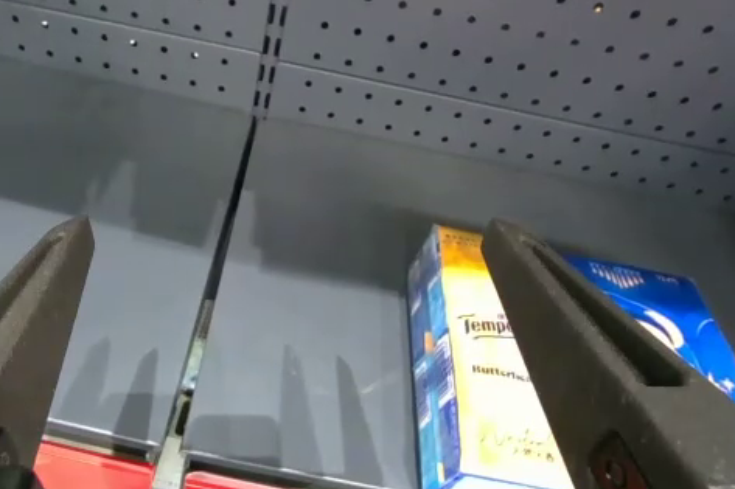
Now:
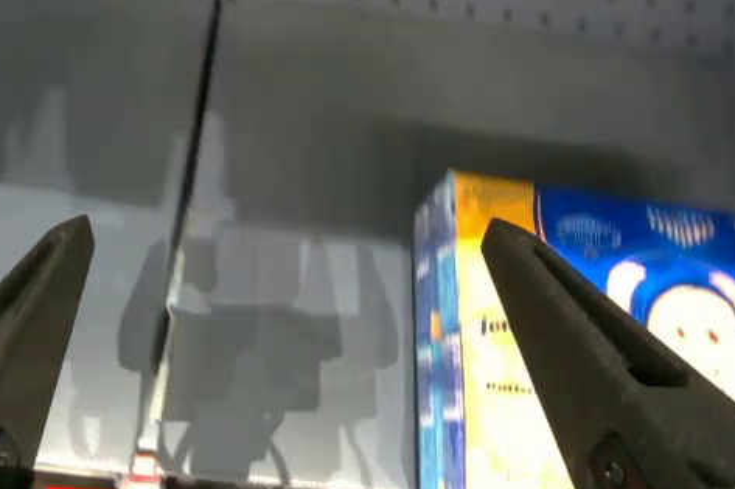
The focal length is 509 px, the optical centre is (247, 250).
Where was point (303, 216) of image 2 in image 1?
[318, 265]
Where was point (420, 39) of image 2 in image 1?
[407, 157]
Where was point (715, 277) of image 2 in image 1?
[650, 313]
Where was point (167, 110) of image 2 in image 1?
[213, 183]
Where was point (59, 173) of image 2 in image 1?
[126, 215]
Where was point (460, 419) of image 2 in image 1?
[452, 398]
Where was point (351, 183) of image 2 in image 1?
[357, 246]
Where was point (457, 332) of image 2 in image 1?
[446, 333]
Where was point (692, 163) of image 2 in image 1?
[628, 258]
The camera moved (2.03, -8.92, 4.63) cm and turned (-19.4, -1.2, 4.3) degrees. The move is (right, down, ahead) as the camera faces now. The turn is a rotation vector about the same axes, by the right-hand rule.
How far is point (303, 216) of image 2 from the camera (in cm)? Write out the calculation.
Match in image 1: (318, 265)
Lens distortion: small
Corrected for the turn = (318, 265) rotated by (19.4, 1.2, -4.3) degrees = (327, 81)
Parallax in y = 81 - 216 = -135 px
Pixels from centre = 81 - 250 = -169 px
Depth = (focal length * move down - pixels from centre * move ahead) / parallax = (509 * (-8.92) - (-169) * 4.63) / (-135) = (-4540.28 - (-782.47)) / (-135) = -3757.81 / (-135) = 27.8 cm
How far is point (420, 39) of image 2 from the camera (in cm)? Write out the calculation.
Match in image 1: (407, 157)
Lens distortion: small
Corrected for the turn = (407, 157) rotated by (19.4, 1.2, -4.3) degrees = (426, -57)
Parallax in y = -57 - 39 = -96 px
Pixels from centre = -57 - 250 = -307 px
Depth = (focal length * move down - pixels from centre * move ahead) / parallax = (509 * (-8.92) - (-307) * 4.63) / (-96) = (-4540.28 - (-1421.41)) / (-96) = -3118.87 / (-96) = 32.5 cm
